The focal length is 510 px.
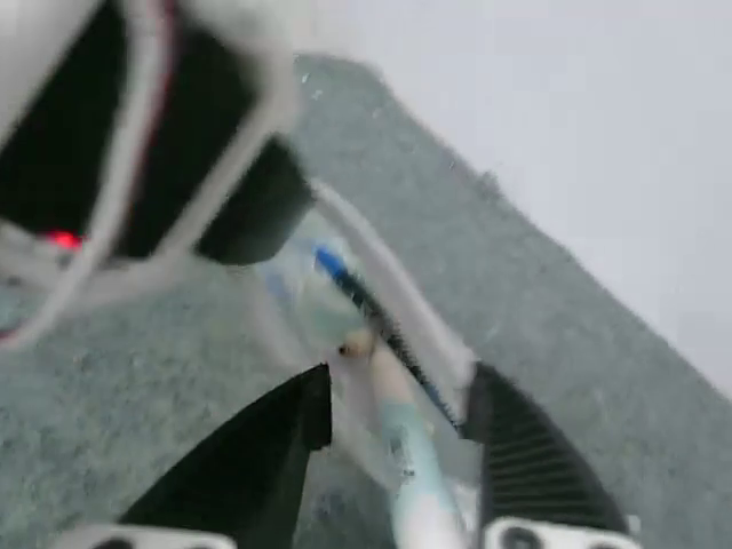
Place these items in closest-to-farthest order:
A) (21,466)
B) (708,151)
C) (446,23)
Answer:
(21,466)
(708,151)
(446,23)

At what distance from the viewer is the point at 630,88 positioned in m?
0.388

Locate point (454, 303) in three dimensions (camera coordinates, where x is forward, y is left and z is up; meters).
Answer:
(0.367, -0.056, -0.020)

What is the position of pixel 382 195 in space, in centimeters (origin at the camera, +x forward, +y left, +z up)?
(43.3, -0.5, 6.8)

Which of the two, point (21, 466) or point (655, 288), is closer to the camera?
point (21, 466)

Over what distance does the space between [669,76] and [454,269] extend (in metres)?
0.203

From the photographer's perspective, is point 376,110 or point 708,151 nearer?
point 708,151

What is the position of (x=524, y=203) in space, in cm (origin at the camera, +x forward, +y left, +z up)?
(46.6, -13.4, 6.5)

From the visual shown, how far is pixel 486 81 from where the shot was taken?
0.477 meters

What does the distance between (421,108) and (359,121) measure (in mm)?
77

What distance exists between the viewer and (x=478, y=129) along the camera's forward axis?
495 mm

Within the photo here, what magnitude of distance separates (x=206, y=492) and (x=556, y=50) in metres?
0.439

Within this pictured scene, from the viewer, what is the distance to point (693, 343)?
39.3 centimetres

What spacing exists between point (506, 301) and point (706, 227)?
0.153 meters

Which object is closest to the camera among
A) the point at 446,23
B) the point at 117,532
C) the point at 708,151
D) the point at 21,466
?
the point at 117,532

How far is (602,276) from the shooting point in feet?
1.411

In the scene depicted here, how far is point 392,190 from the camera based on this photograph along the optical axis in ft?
1.455

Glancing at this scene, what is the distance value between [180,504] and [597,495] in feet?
0.223

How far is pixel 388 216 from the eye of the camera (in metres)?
0.415

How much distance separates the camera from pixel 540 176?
0.456m

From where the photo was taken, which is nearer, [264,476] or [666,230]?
[264,476]

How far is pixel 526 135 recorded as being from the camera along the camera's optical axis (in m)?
0.460

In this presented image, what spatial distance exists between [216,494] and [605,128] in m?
0.415
